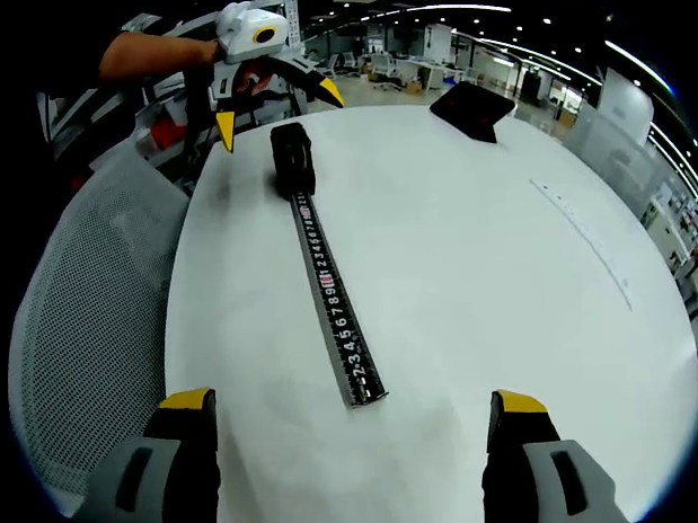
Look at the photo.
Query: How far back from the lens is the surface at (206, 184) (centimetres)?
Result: 34.9 cm.
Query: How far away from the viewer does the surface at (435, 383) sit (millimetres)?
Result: 148 mm.
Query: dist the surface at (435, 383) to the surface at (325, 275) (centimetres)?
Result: 12.3 cm.
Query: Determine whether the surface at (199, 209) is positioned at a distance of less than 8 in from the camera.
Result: No.
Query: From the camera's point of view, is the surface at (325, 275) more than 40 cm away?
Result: No.
